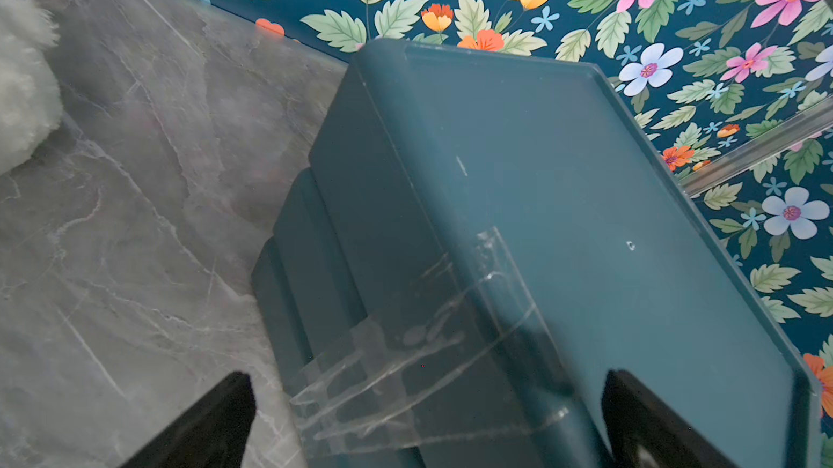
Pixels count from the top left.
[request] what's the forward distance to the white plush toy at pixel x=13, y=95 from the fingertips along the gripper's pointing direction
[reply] 11.8 cm
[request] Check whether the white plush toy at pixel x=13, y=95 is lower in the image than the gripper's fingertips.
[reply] no
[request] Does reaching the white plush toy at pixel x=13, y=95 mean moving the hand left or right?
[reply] left
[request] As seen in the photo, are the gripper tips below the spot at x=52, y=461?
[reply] no
